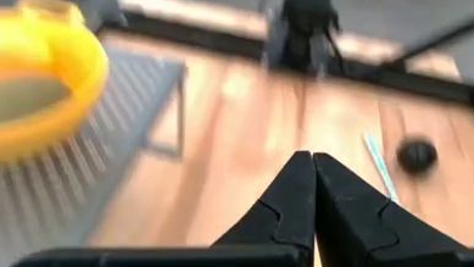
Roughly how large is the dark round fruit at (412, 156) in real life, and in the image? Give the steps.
True span ~ 5.5 cm
Edge pixels: (397, 156), (436, 156)
Apparent span = 436 - 397 = 39 px
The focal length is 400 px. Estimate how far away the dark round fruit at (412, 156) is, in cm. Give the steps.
Distance = focal length * true span / apparent span = 400 * 5.5 / 39 = 56.4 cm
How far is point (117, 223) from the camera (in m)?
0.45
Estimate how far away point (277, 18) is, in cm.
84.2
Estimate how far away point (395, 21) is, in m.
3.02
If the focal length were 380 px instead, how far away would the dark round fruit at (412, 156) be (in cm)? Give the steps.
Distance = focal length * true span / apparent span = 380 * 5.5 / 39 = 53.6 cm
